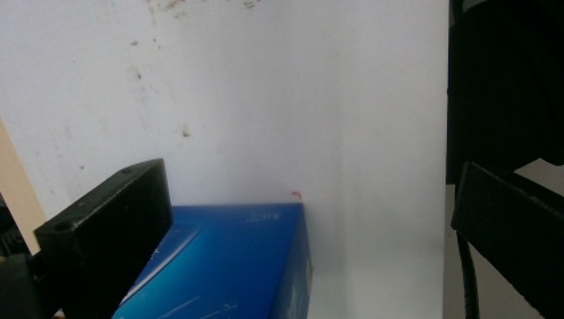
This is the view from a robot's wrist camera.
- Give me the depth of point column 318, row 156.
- approximately 28.4 centimetres
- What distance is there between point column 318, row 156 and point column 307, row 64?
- approximately 8.7 centimetres
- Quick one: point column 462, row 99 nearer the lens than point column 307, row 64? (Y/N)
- N
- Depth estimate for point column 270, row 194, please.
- approximately 30.8 centimetres
